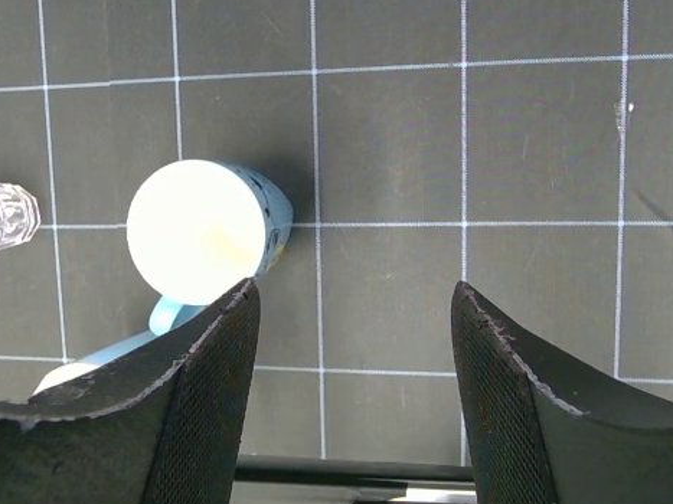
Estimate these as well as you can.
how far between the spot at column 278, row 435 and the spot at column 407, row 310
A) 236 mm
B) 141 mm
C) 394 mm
B
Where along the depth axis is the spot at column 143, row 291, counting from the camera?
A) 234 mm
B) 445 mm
B
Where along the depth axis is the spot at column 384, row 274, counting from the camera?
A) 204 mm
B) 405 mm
B
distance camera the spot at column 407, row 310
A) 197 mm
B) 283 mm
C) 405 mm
C
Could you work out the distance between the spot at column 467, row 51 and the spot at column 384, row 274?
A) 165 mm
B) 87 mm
A
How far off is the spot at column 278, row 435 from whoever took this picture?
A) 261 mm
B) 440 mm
B
